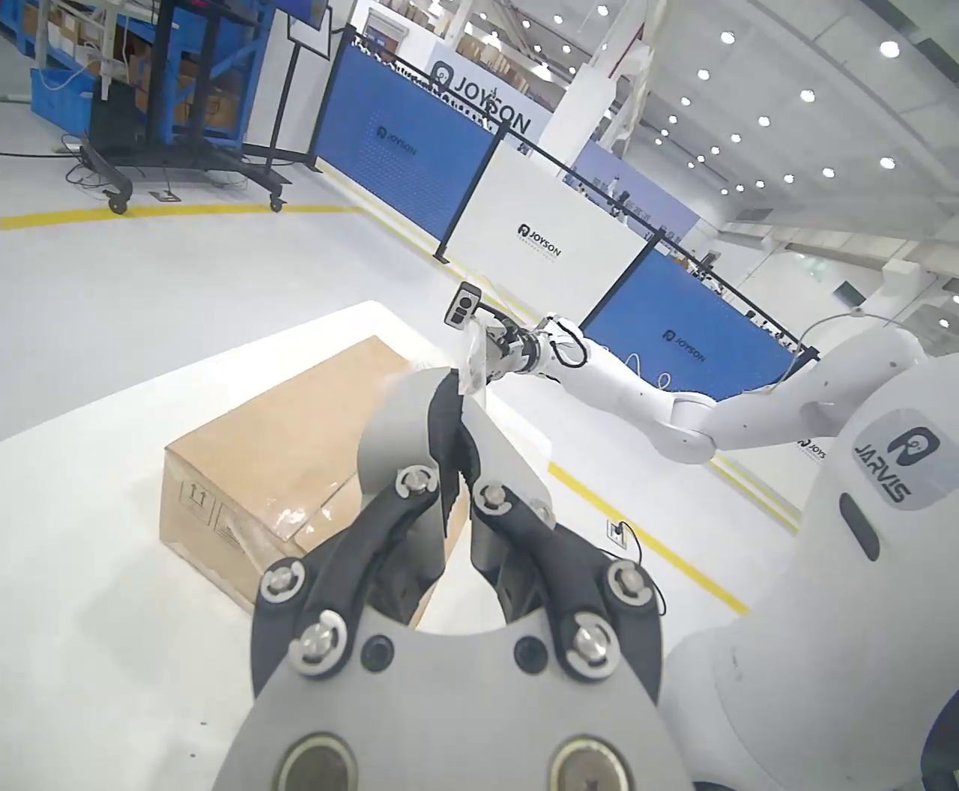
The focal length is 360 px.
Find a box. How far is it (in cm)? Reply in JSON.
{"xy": [261, 485], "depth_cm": 28.2}
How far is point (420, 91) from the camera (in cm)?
268.1
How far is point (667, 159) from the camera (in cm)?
554.6
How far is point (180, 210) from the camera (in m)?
1.85
